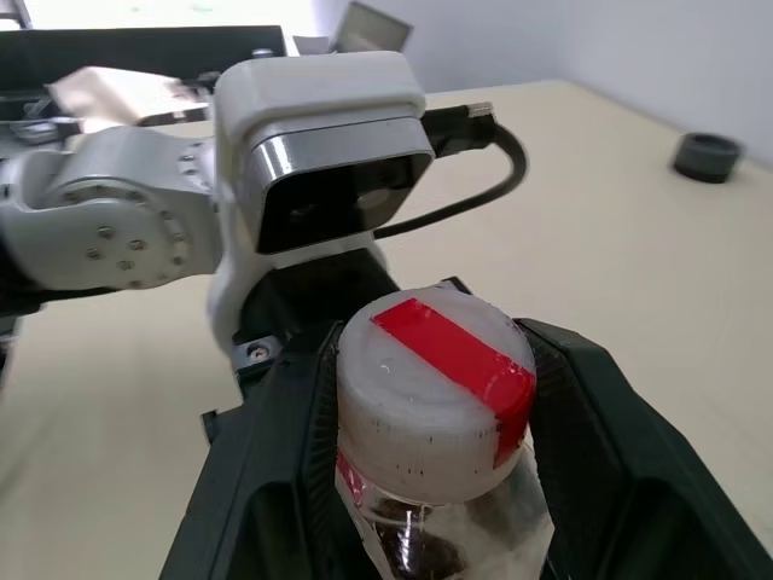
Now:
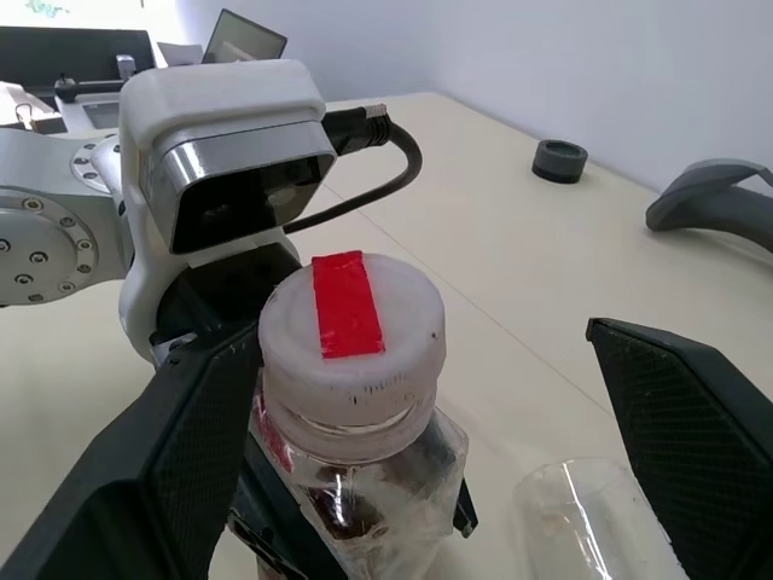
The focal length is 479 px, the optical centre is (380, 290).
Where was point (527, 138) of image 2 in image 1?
[666, 130]
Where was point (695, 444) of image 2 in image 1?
on the gripper
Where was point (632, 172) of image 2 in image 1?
out of view
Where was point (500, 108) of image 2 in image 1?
[639, 96]
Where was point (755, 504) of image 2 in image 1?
on the gripper
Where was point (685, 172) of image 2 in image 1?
out of view
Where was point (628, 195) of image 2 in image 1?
out of view
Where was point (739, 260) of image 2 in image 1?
out of view
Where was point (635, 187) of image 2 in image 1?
out of view
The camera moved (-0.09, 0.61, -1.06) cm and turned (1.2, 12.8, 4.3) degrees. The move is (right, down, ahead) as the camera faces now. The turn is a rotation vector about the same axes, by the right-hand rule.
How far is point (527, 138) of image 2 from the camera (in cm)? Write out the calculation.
Match in image 1: (666, 130)
Lens distortion: small
With the camera's turn undone = (666, 130) rotated by (-1.2, -12.8, -4.3) degrees = (524, 141)
Disparity in x = 524 - 527 = -3 px, too small to triangulate
Depth: about 73.6 cm
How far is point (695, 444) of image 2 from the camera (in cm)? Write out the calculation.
Match in image 1: it moves with the camera, so can't triangulate
Depth: about 7.0 cm
